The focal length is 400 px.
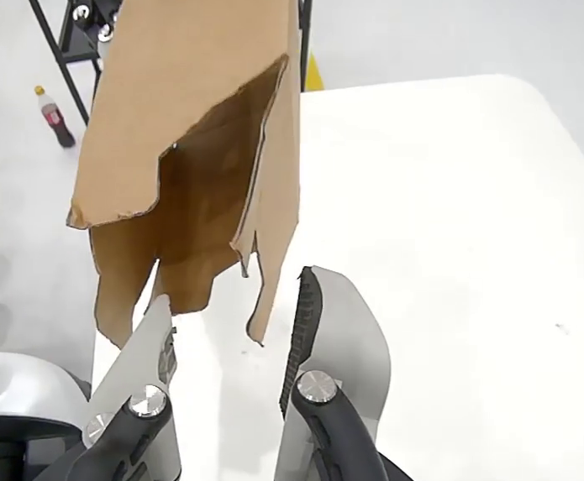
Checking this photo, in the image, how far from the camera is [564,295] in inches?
17.08

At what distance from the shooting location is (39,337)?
1060 mm

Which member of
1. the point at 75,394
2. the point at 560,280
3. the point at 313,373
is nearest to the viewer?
the point at 313,373

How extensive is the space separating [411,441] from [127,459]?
0.33m

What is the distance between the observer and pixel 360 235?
0.47m

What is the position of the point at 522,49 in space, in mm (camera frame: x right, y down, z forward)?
(954, -800, 1893)

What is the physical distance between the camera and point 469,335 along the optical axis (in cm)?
40.3

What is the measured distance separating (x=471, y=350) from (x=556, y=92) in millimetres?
1740

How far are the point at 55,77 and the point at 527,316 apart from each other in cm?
204.2

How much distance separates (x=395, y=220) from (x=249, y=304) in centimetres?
19.5

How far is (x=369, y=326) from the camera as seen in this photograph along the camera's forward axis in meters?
0.10

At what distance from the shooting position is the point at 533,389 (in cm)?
37.6

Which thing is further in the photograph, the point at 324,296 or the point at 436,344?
the point at 436,344

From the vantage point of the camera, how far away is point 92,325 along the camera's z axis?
108.5 centimetres

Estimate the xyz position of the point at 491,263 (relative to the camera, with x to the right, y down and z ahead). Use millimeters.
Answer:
(206, 27, 453)

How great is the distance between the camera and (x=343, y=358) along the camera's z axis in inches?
3.84

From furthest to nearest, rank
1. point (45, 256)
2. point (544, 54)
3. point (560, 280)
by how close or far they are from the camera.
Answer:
point (544, 54) > point (45, 256) > point (560, 280)

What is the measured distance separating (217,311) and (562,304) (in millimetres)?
354

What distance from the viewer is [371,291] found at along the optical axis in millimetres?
428

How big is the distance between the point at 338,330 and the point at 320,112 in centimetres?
52.0

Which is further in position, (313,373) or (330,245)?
(330,245)

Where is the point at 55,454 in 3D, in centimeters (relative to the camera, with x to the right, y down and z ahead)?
(-45.4, 40.6, 66.8)

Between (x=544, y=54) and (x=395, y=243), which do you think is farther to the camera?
(x=544, y=54)
